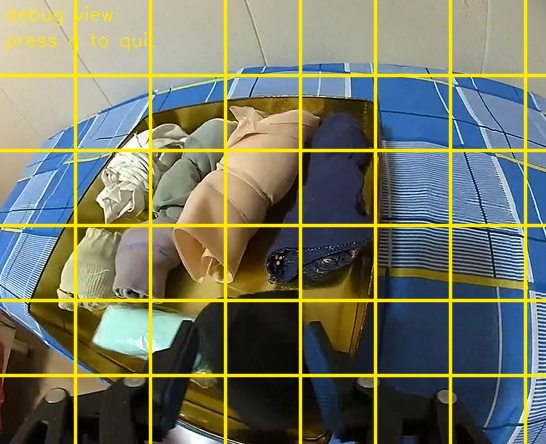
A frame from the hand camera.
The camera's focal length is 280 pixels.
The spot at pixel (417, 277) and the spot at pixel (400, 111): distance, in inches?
8.9 inches
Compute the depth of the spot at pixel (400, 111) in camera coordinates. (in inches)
12.2 inches
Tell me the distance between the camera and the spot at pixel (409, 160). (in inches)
10.3 inches
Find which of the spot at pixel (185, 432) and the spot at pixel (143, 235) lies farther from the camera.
the spot at pixel (185, 432)
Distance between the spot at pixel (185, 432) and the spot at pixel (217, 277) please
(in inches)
15.1 inches
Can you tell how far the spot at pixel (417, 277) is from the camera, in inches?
7.5 inches
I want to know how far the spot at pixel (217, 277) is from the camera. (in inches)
8.1 inches
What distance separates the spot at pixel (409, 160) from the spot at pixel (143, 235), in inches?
10.5 inches
